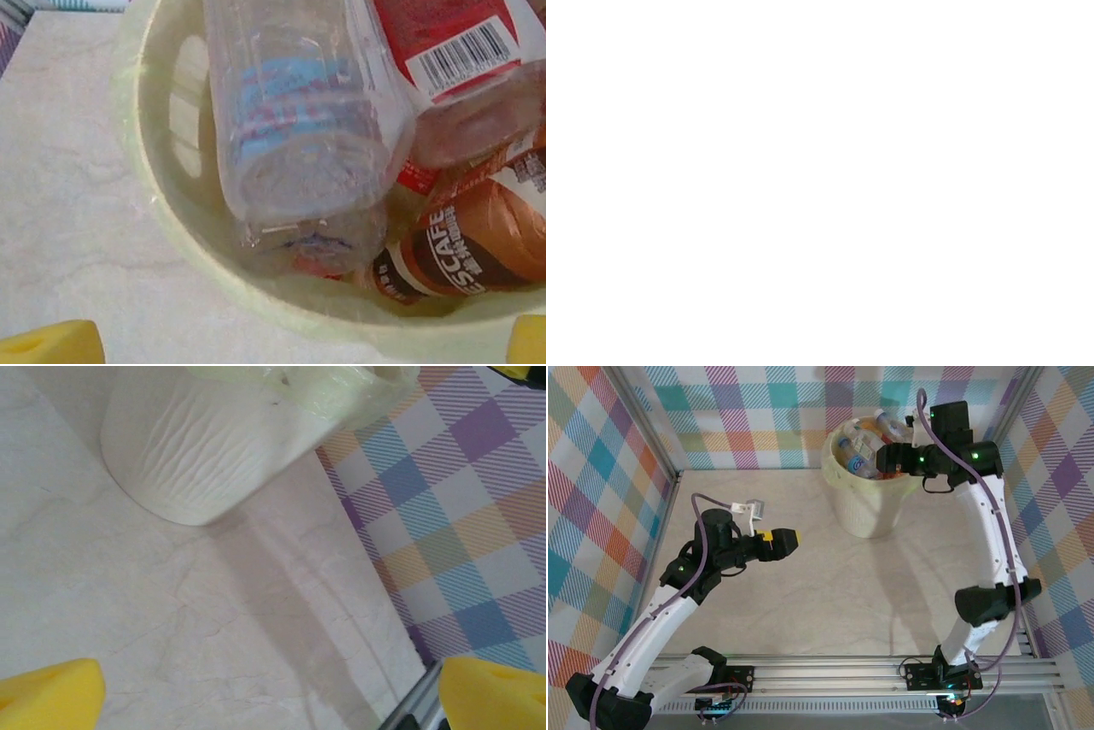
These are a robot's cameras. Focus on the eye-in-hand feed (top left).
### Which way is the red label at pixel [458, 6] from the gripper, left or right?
right

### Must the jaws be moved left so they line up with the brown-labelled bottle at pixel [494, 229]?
no

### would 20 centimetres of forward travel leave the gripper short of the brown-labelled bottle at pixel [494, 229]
no

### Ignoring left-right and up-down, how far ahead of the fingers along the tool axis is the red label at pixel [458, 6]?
4.4 inches

